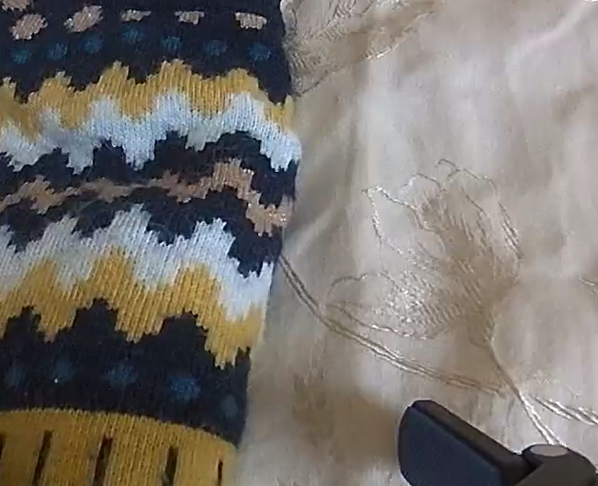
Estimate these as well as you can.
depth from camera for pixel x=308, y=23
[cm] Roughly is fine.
Around 21 cm
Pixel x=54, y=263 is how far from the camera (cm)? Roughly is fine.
Around 14 cm
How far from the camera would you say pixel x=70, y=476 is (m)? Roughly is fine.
Around 0.12 m
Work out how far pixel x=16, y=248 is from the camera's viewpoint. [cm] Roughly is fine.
Around 15 cm
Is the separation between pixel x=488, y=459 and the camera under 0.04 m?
No
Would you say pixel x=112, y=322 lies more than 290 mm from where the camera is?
No
